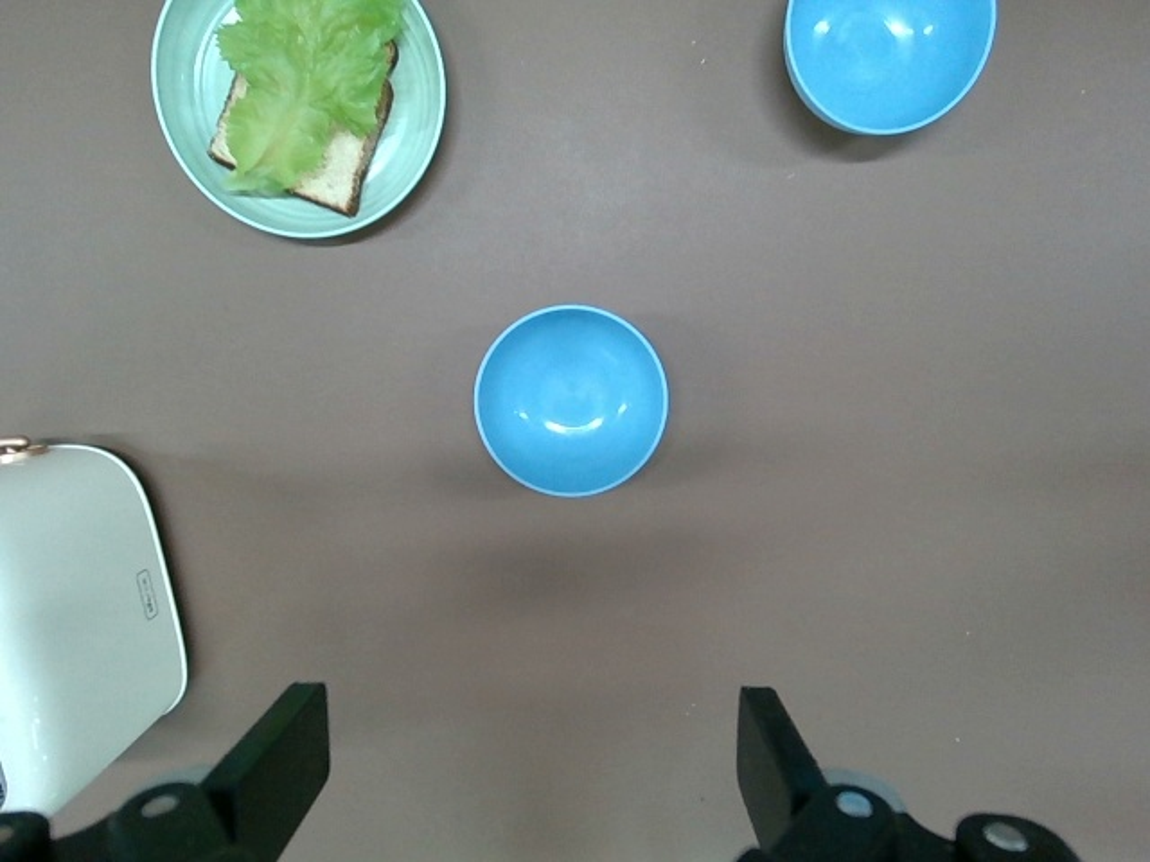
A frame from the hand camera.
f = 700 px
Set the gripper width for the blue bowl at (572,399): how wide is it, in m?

0.14 metres

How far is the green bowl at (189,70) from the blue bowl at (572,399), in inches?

14 inches

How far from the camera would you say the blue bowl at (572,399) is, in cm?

52 centimetres

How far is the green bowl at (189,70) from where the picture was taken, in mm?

484 millimetres

